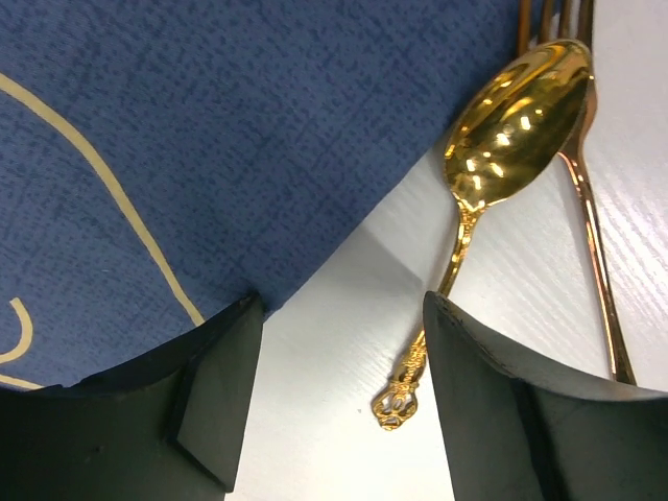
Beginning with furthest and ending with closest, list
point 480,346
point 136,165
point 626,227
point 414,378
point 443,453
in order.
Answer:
point 443,453 → point 414,378 → point 626,227 → point 136,165 → point 480,346

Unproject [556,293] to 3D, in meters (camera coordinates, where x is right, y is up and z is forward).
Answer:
(0.086, -0.017, 0.160)

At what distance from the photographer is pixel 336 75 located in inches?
4.44

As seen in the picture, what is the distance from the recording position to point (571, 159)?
0.127m

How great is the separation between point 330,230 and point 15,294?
110mm

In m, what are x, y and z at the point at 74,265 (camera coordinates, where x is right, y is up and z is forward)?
(-0.088, -0.005, 0.134)

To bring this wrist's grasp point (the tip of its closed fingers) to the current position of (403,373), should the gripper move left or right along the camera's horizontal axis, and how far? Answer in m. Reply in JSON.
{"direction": "right", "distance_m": 0.026}

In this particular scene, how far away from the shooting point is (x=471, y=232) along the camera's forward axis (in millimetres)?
138

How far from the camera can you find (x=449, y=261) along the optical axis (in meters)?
0.148

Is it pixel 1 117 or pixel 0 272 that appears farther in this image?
pixel 0 272

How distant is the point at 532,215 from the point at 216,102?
0.359 ft

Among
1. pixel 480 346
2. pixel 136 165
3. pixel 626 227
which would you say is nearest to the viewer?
pixel 480 346

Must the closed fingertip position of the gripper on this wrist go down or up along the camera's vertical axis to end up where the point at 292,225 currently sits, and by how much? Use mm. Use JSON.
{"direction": "up", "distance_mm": 27}

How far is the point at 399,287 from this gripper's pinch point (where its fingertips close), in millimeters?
22

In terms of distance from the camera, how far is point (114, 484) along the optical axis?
0.199ft

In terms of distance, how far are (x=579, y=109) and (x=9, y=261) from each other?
0.584ft

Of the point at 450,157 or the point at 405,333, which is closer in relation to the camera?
the point at 450,157

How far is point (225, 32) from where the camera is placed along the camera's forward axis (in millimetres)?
105

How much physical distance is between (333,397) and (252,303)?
2.68 inches

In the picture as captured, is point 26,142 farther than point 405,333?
No

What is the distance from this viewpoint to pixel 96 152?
11.7 cm

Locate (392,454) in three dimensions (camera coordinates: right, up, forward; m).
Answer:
(0.026, -0.100, 0.200)

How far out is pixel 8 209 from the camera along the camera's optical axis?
0.123 m

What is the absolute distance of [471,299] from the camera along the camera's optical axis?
15.7cm

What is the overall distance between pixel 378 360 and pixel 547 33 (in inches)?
4.98

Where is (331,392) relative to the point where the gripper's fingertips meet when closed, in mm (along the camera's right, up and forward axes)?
(-4, -42, 26)

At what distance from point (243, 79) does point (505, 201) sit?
0.092 metres
